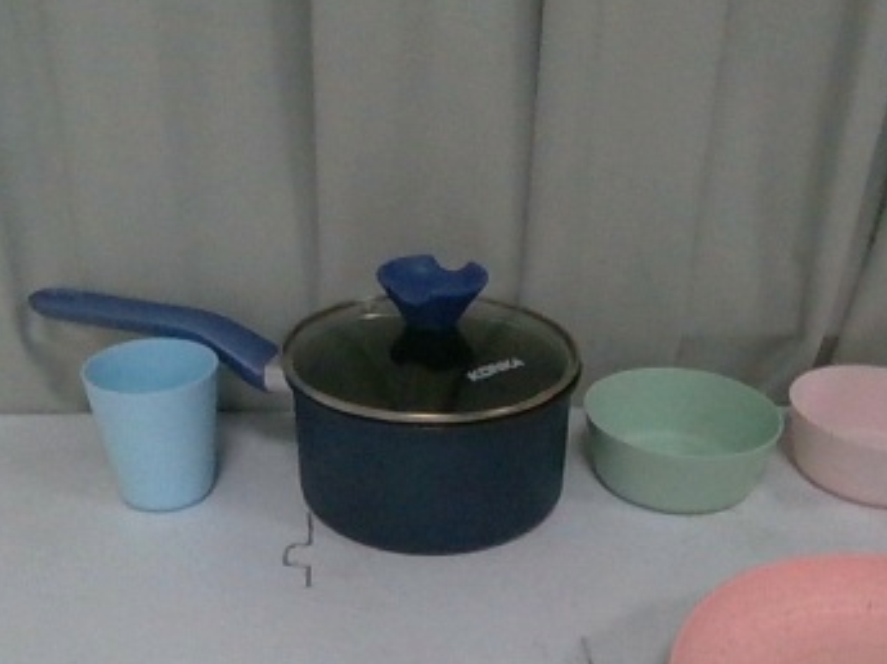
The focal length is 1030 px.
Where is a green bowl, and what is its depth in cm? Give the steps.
Location: (654, 423)
Edge pixels: (590, 441), (775, 441)
Apparent size = 775 - 590 = 185 px
Actual size ≈ 11.3 cm
Distance from the camera = focal length × actual size / apparent size = 1030 × 11.3 / 185 = 62.9 cm
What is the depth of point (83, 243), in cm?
61.3
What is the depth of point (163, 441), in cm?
57.3
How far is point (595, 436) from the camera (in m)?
0.61
